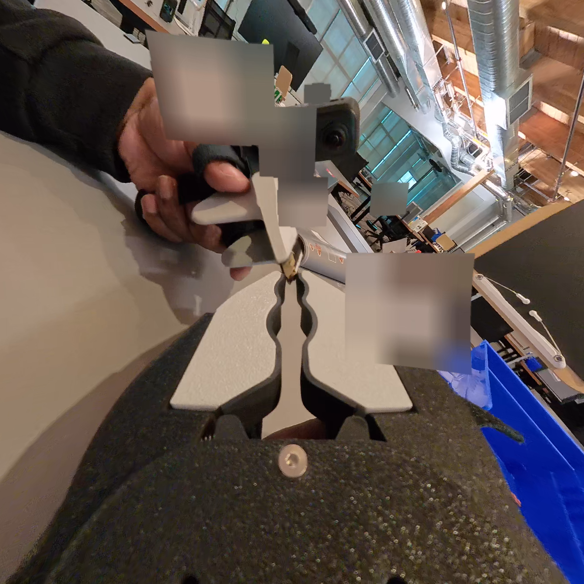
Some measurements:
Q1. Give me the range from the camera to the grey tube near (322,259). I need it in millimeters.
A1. 364 mm

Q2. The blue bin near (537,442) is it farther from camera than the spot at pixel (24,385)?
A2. yes

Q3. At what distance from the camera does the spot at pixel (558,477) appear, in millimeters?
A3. 360 mm

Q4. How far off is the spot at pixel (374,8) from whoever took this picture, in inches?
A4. 169.6 in

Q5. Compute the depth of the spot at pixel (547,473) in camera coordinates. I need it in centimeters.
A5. 37.2 cm

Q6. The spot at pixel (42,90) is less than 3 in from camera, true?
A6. no

